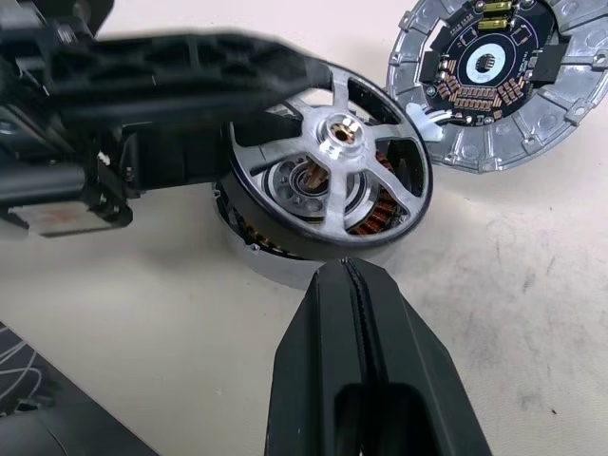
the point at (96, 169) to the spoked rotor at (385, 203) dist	9.5 centimetres
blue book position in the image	Not in view
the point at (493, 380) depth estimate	14.5 centimetres
